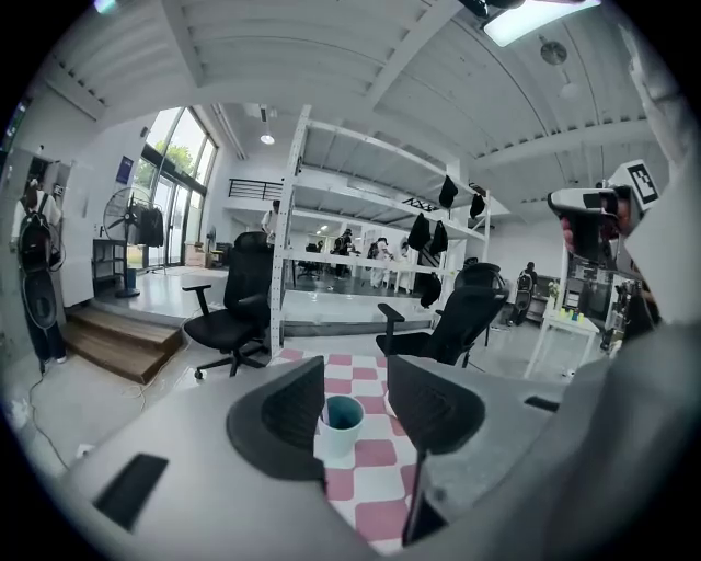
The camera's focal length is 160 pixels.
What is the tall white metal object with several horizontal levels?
A shelving rack

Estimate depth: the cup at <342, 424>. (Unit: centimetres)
25.7 centimeters

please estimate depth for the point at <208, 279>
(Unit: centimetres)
264.9 centimeters

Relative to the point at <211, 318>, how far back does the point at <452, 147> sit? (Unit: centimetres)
74.6 centimeters

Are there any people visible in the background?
Yes, there are.

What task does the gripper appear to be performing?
The gripper appears to be reaching for a cup on a checked surface.

